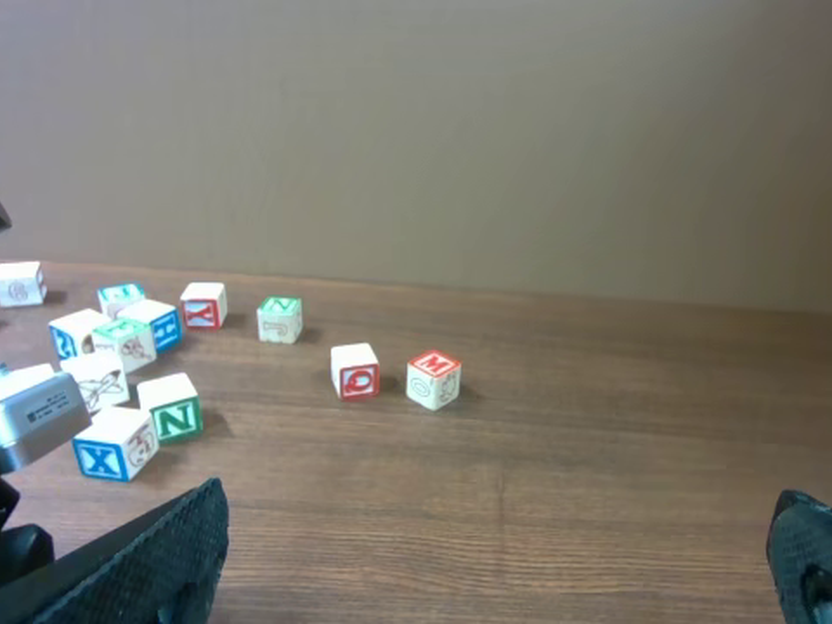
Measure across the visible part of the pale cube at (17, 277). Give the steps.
Real span ≈ 3.9 cm
Endpoints: (16, 262), (20, 305)
Apparent span = sqrt((20 - 16)^2 + (305 - 262)^2) = 43 px
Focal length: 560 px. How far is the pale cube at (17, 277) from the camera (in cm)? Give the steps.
Depth = focal length * real span / apparent span = 560 * 3.9 / 43 = 50.8 cm
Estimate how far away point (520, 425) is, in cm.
42.2
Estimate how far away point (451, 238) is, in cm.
61.3
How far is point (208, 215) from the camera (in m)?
0.580
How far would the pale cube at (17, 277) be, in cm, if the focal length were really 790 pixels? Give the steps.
Depth = focal length * real span / apparent span = 790 * 3.9 / 43 = 71.7 cm
